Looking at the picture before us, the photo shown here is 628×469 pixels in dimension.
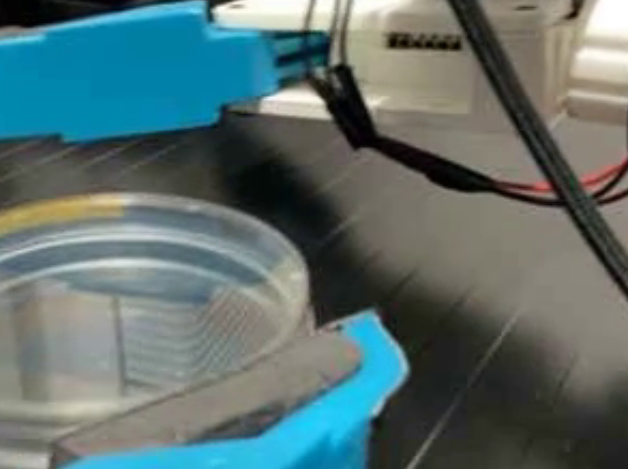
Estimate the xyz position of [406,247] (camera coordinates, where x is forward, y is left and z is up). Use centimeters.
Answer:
(29.5, -2.8, -0.4)

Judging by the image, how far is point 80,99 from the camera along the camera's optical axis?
10.61 inches

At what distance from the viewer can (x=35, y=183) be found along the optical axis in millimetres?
327

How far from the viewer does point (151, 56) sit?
267 mm

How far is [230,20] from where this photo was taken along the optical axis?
0.27 metres

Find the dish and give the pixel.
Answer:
(61, 298)

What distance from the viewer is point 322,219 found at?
310 mm

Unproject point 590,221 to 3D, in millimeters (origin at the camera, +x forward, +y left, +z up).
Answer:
(165, -46, 2)

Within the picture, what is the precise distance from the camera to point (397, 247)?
294 mm

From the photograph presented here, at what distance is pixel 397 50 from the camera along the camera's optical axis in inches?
10.17

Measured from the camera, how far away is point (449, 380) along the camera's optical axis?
0.23 metres
